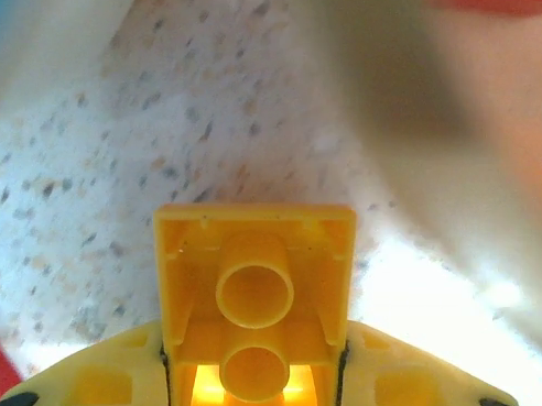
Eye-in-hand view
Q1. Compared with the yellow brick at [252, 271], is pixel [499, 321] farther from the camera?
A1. Yep.

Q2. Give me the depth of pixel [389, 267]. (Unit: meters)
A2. About 0.097m from the camera.

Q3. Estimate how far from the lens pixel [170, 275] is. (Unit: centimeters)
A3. Roughly 6.7cm from the viewpoint.

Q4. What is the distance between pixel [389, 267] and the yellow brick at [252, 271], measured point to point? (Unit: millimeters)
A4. 41mm or so.

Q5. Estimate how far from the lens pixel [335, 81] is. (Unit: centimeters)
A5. Looks like 8.3cm.

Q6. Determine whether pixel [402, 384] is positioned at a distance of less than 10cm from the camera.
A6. Yep.

